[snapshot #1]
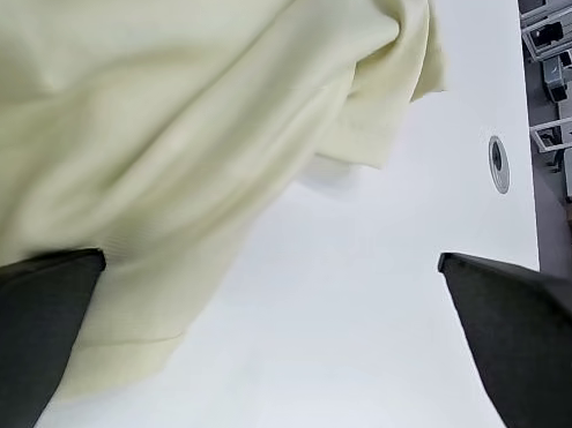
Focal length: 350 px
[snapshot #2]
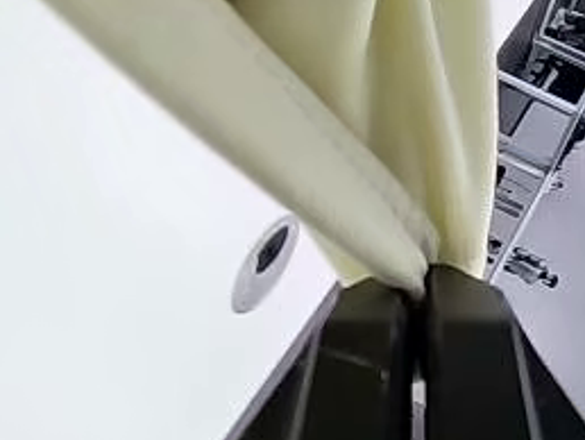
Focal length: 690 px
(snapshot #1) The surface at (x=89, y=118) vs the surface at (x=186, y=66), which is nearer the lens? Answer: The surface at (x=89, y=118)
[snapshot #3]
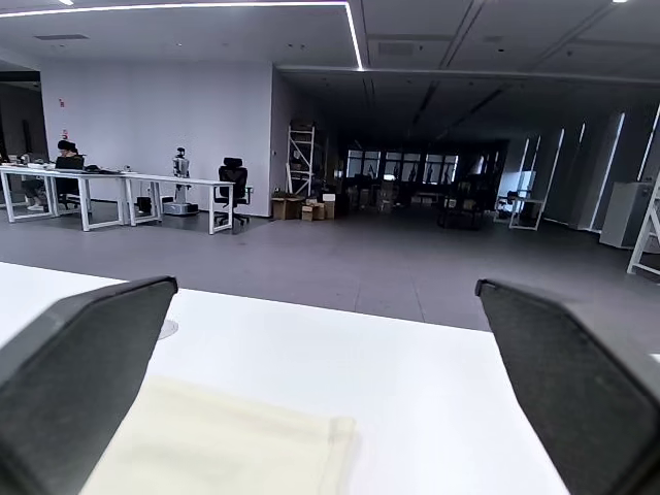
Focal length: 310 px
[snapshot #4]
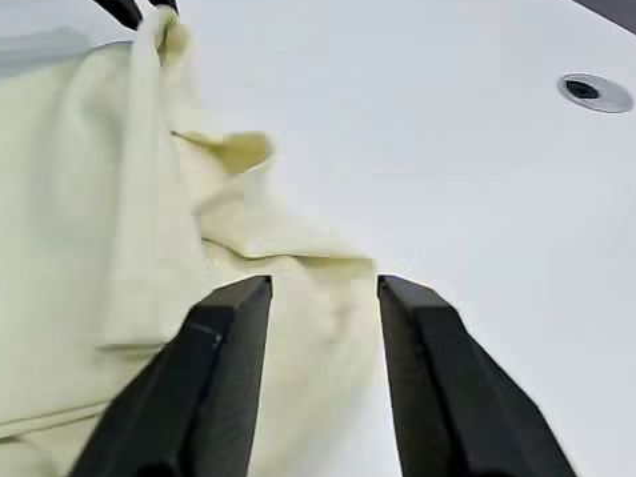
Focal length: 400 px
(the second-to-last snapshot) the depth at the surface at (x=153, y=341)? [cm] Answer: ~8.7 centimeters
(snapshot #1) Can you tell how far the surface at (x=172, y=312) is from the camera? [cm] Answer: ~10.5 centimeters
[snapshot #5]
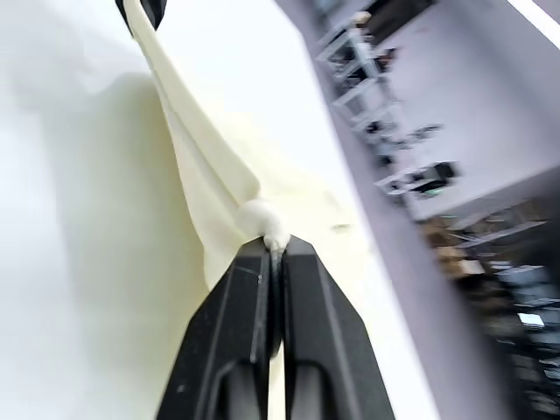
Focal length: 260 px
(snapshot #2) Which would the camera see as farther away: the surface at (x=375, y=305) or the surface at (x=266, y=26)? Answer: The surface at (x=266, y=26)
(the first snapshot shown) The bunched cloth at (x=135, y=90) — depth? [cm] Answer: ~9.8 centimeters
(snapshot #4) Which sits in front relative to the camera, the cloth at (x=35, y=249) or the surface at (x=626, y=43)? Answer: The cloth at (x=35, y=249)
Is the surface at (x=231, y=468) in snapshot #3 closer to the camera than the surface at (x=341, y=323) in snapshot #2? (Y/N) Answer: N
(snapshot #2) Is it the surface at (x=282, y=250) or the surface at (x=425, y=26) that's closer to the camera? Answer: The surface at (x=425, y=26)
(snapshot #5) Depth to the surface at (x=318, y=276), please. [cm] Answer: ~6.9 centimeters
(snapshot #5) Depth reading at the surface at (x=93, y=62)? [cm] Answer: ~19.8 centimeters
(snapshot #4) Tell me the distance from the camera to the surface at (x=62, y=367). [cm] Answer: ~14.7 centimeters
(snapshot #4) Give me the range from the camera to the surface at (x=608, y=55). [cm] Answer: ~37.3 centimeters
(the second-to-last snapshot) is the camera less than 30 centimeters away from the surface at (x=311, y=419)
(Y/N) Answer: Y
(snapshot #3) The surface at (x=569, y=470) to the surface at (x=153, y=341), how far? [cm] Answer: ~10.1 centimeters
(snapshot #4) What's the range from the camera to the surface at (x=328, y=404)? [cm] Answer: ~14.1 centimeters
